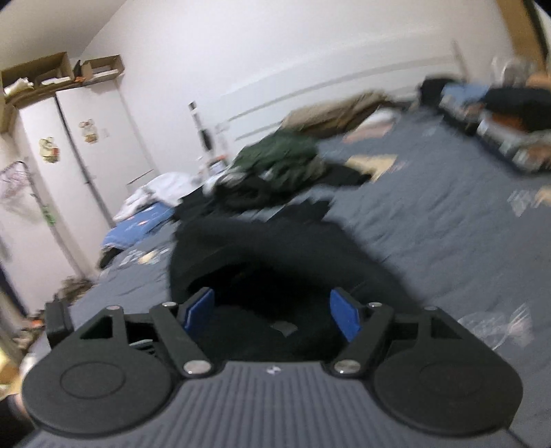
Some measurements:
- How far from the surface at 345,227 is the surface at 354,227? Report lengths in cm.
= 1.9
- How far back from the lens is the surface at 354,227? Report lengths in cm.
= 47.8
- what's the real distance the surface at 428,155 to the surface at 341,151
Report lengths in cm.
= 40.7
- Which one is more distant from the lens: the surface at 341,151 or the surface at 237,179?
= surface at 341,151
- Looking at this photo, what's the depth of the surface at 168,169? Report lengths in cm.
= 233.3
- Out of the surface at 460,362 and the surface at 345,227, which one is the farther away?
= surface at 345,227
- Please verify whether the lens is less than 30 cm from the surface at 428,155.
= no
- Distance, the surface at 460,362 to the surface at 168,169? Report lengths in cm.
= 260.4
